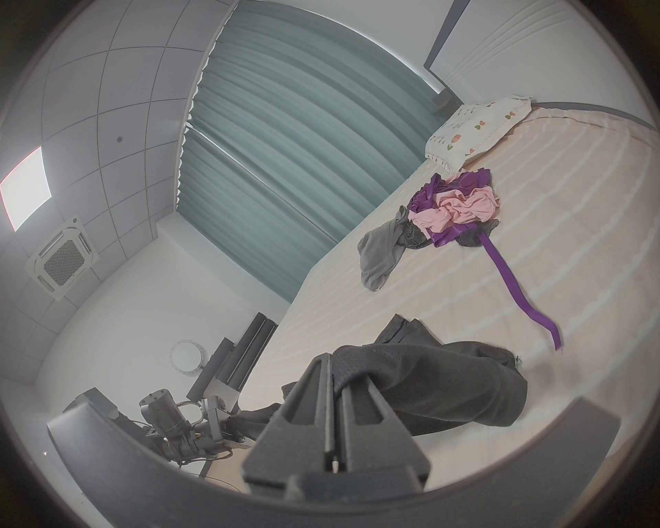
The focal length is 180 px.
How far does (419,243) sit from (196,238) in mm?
3360

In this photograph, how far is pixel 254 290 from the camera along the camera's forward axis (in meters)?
2.874

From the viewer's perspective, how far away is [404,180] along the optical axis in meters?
1.418

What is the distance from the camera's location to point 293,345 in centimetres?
84.1

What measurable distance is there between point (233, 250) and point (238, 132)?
1.771m

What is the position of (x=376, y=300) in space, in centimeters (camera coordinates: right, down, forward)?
(14.3, 11.0, 52.7)

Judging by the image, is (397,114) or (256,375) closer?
(256,375)

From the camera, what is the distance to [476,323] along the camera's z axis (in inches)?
8.96

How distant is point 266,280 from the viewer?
2915 millimetres

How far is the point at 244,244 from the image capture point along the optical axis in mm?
2527

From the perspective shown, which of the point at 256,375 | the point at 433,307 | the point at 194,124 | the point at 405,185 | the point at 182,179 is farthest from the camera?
the point at 182,179

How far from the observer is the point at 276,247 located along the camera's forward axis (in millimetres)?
2381

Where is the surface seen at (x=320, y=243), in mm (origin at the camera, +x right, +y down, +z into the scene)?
(-102, -246, 2126)

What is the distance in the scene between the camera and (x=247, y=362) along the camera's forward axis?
224.4 cm

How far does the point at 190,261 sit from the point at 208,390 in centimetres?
202.2

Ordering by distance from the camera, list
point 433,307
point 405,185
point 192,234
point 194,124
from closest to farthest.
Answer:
1. point 433,307
2. point 405,185
3. point 194,124
4. point 192,234

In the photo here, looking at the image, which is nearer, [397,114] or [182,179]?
[397,114]

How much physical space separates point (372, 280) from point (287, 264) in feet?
6.930

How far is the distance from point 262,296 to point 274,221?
4.618 feet

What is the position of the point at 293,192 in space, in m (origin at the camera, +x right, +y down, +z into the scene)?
(-0.386, -0.772, 1.812)

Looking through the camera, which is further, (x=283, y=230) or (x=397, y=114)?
(x=283, y=230)

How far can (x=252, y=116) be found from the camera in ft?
4.531

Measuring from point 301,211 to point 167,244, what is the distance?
2.548m
